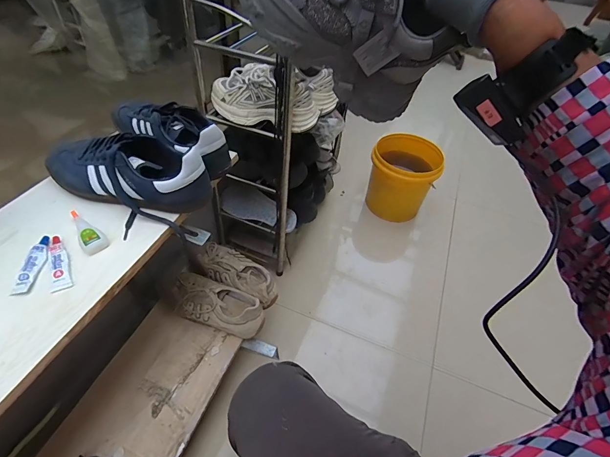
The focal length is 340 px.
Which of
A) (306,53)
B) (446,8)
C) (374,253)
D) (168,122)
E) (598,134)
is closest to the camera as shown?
(598,134)

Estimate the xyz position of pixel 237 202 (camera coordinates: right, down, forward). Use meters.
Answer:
(-0.212, -0.080, 1.050)

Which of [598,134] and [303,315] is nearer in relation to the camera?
[598,134]

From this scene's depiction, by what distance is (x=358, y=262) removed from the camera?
5.286ft

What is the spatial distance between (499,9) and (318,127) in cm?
73.4

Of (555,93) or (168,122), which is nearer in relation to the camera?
(555,93)

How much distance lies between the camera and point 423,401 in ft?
2.992

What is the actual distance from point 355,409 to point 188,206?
2.323 feet

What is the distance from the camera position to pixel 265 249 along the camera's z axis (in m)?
1.134

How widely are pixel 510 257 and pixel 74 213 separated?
1.352 m

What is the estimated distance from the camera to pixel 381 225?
5.006 feet

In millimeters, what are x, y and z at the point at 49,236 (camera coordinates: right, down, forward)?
(-359, 11, 470)

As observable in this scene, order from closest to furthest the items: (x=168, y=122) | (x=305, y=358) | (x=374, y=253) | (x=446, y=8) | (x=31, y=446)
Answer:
(x=446, y=8) → (x=168, y=122) → (x=31, y=446) → (x=305, y=358) → (x=374, y=253)

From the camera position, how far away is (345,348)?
0.976m

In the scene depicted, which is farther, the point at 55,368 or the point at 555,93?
the point at 55,368

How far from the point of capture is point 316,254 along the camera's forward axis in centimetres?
123.6

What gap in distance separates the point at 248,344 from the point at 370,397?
372 mm

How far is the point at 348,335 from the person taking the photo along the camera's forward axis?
1005 millimetres

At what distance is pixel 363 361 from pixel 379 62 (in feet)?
2.707

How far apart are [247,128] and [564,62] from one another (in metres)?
0.614

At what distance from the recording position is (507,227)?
1329 mm

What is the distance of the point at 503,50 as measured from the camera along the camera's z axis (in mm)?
296

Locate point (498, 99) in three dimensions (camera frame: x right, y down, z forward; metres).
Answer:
(0.180, -0.121, 0.313)
